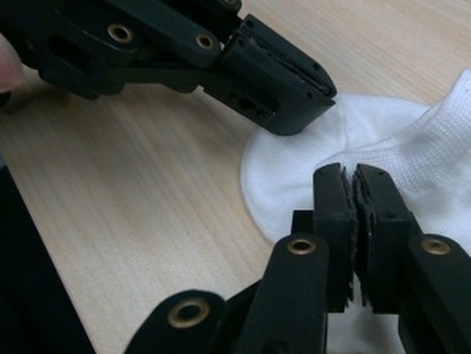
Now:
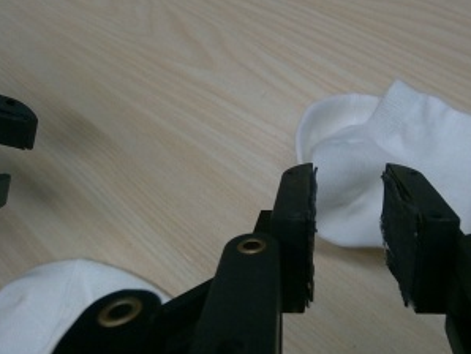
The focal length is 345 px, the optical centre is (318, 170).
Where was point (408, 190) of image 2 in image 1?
on the gripper
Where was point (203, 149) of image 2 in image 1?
[444, 14]
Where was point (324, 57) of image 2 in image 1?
out of view
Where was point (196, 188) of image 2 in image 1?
[444, 49]
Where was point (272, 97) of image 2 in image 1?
out of view
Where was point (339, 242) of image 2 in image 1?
out of view
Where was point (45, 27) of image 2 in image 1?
out of view
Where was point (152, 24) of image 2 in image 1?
out of view
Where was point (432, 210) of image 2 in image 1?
on the gripper
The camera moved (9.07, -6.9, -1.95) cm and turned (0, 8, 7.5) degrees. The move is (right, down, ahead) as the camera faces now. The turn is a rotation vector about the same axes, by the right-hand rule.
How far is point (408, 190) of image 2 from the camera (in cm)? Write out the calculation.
Same point in image 1: it moves with the camera, so can't triangulate
Depth ≈ 8.6 cm
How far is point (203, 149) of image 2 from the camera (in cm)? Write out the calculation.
Same point in image 1: (444, 14)
Lens distortion: small
Corrected for the turn = (444, 14) rotated by (0, -8, -7.5) degrees = (372, 8)
Disparity in x = 372 - 203 = 169 px
Pixels from centre = 372 - 318 = 54 px
Depth = (focal length × move right - pixels from centre × move ahead) / disparity = (345 × 9.07 - 54 × (-1.95)) / 169 = (3129.15 - (-105.3)) / 169 = 3234.45 / 169 = 19.1 cm
